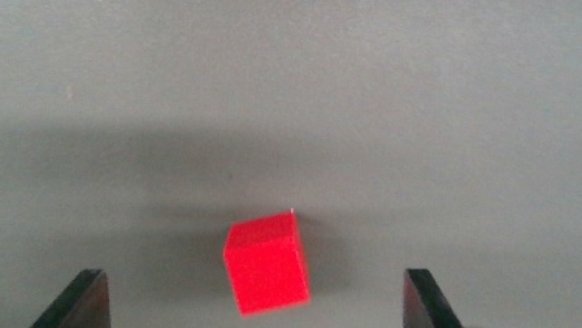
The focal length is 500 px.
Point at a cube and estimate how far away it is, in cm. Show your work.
Pixel: (266, 266)
Opposite edges: (227, 273), (304, 255)
Size in pixels = √((304 − 227)² + (273 − 255)²) = 79 px
True size ≈ 3.6 cm
Depth = focal length × true size / size in pixels = 500 × 3.6 / 79 = 22.8 cm
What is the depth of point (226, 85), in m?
0.259
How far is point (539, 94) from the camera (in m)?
0.258
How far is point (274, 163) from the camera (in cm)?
26.3
